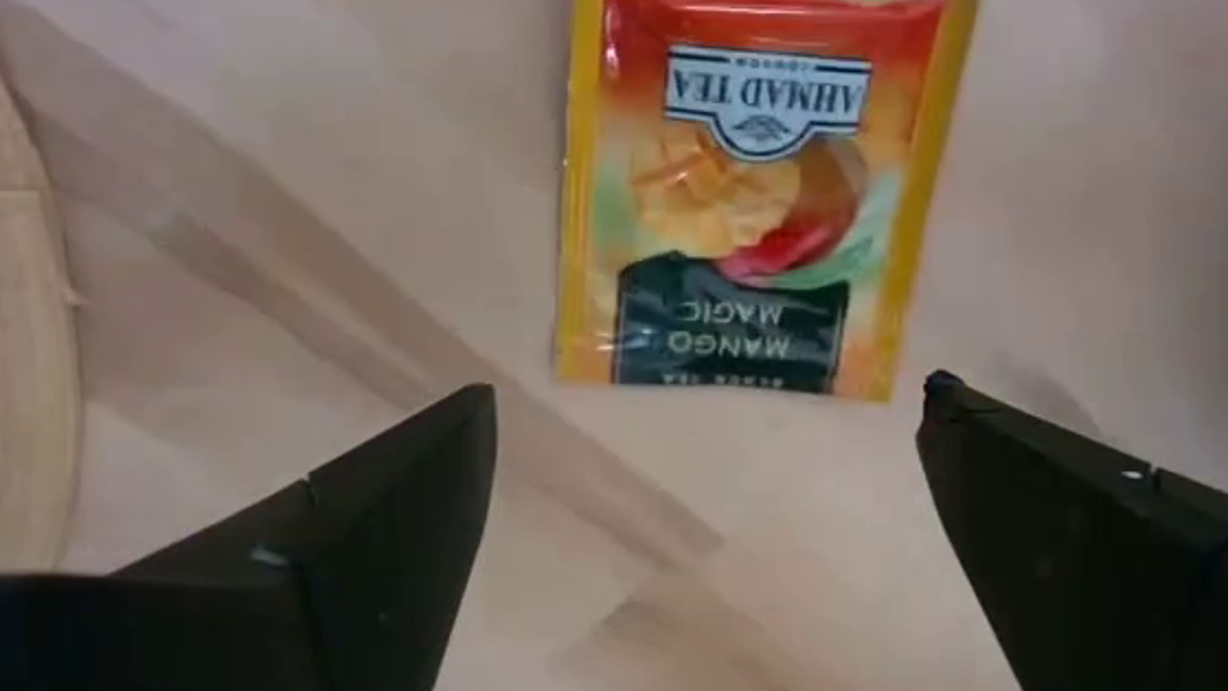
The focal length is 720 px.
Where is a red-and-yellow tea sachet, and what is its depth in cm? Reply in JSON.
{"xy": [753, 187], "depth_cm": 12.3}
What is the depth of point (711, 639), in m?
0.17
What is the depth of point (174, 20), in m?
0.11
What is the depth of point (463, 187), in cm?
12.4
